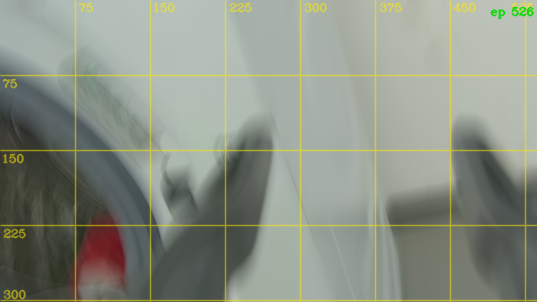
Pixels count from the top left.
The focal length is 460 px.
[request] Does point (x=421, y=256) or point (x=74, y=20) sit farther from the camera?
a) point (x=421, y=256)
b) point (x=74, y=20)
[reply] a)
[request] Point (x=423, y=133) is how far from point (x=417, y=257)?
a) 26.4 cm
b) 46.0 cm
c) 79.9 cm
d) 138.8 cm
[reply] a)
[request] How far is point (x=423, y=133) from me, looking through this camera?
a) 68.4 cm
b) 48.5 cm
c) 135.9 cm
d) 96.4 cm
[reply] d)
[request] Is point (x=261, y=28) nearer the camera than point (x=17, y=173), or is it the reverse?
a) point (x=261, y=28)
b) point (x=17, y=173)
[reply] a)
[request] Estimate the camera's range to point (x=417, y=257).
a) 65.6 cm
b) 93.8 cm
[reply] b)
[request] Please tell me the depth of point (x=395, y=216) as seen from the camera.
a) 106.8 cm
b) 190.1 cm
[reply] a)
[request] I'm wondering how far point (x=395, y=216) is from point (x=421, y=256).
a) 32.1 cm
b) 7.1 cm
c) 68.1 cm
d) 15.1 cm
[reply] d)
